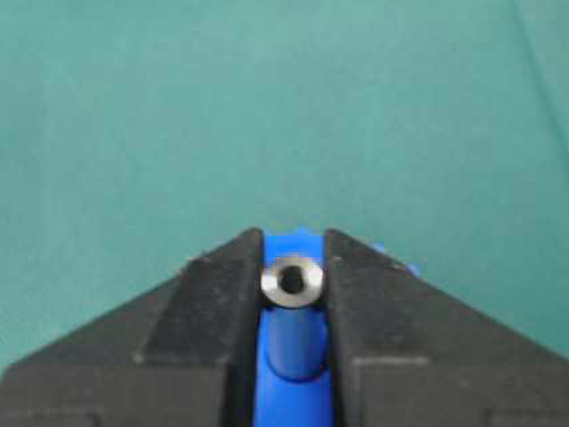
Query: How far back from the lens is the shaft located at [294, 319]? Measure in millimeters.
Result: 142 mm
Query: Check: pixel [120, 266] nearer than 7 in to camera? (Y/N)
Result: N
